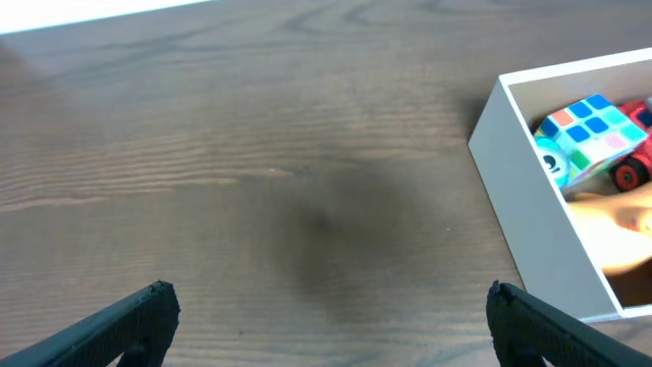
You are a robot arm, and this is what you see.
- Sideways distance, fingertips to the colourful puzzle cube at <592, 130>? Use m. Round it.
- 0.23m right
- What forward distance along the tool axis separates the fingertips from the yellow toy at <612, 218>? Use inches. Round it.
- 5in
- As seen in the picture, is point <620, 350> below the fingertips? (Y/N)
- Y
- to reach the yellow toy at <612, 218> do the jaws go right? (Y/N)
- Y
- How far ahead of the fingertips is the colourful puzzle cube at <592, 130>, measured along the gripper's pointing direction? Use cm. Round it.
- 20cm
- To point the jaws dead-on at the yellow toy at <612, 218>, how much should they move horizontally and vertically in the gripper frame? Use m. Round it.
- 0.21m right, then 0.06m down
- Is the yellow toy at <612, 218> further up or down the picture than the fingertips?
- up
